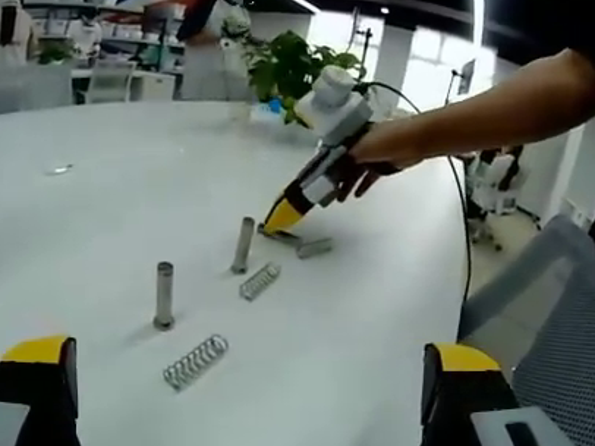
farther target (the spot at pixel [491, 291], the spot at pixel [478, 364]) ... The spot at pixel [491, 291].
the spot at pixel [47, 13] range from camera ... 2.41 meters.
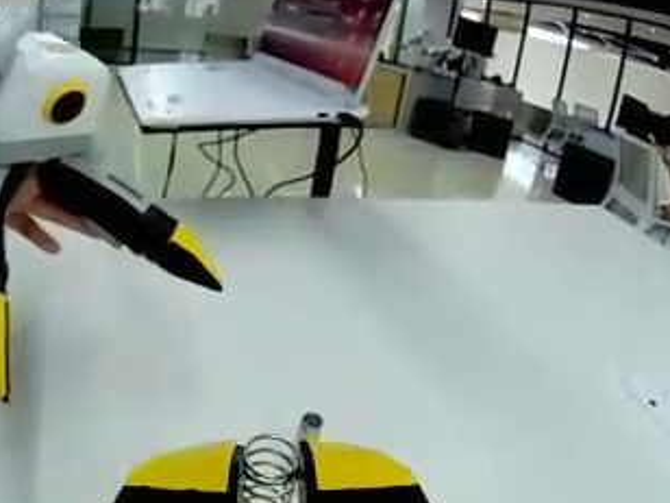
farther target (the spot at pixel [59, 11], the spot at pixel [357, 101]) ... The spot at pixel [59, 11].
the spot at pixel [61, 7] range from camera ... 4.42 meters.
